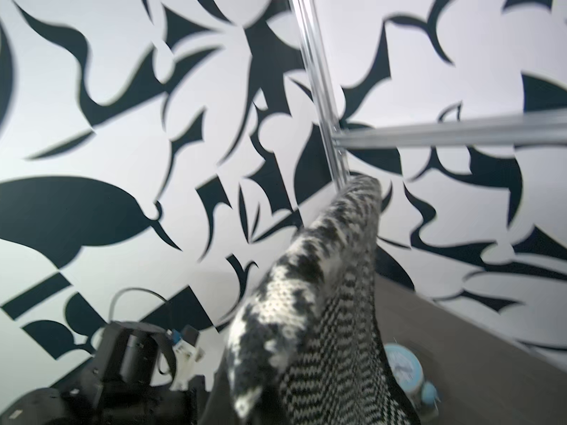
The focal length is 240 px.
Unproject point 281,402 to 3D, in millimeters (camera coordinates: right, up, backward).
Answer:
(-1, -37, -49)

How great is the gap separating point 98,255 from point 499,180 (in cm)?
70.0

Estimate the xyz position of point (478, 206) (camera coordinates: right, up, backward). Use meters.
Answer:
(0.338, 0.010, -0.463)

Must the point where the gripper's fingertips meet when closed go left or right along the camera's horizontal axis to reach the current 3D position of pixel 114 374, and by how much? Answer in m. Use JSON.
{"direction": "left", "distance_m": 0.168}

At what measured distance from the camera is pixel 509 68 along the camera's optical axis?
350mm

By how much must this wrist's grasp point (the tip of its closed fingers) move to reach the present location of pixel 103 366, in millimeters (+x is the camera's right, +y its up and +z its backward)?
(-180, -102, -136)

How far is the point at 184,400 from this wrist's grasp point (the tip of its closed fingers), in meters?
0.27

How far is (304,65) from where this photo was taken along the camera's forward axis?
0.55 m

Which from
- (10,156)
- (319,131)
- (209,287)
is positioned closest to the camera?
(10,156)

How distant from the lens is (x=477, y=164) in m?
0.43

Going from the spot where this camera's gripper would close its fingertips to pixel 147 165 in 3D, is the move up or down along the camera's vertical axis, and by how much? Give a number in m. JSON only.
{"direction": "up", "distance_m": 0.133}

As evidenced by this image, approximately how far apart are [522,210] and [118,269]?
2.302ft

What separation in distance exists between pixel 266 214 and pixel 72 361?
0.49m

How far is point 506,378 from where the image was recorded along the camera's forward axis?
0.48 metres

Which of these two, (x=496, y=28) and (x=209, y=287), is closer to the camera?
(x=496, y=28)

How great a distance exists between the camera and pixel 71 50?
0.33m

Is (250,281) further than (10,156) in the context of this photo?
Yes

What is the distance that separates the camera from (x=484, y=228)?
47.5 centimetres

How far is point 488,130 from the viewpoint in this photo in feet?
1.25

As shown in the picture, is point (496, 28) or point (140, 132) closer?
point (496, 28)

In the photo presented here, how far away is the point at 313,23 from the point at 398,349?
651 mm

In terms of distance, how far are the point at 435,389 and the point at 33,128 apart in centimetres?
82.1

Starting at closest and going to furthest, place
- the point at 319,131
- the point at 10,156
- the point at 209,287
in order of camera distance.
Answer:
the point at 10,156, the point at 209,287, the point at 319,131

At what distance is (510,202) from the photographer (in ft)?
1.41

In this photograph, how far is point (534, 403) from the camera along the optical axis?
1.458 feet

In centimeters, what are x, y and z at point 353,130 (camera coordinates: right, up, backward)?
(15.8, 17.8, -57.7)

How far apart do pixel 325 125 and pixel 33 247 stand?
633 millimetres
